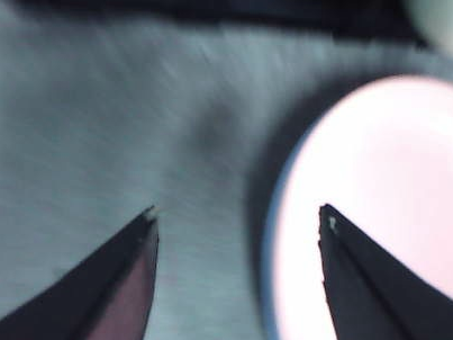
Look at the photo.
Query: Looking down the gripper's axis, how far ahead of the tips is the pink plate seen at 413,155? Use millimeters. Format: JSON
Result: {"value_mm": 152}
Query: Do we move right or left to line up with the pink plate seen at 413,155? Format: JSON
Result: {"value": "right"}
